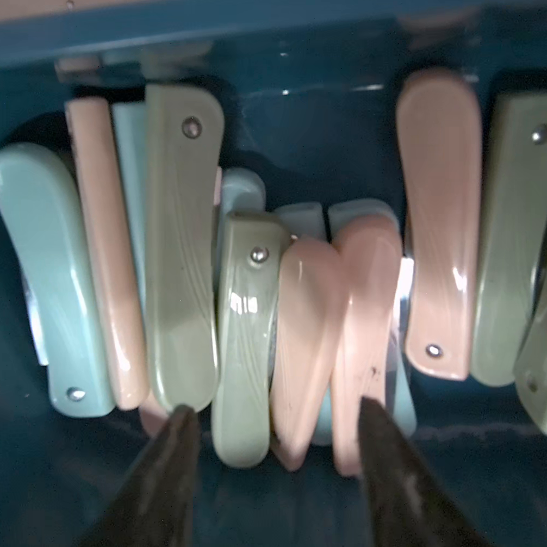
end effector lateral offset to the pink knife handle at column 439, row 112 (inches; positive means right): 2
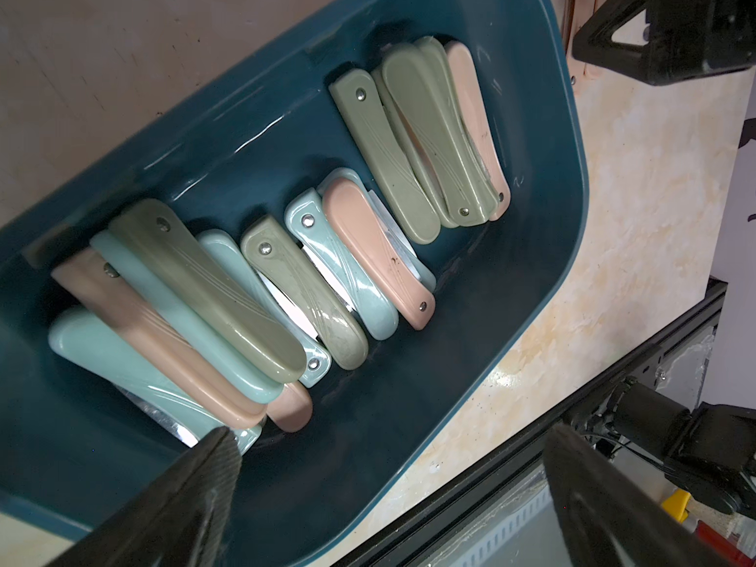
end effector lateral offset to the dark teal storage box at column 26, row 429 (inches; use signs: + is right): -4
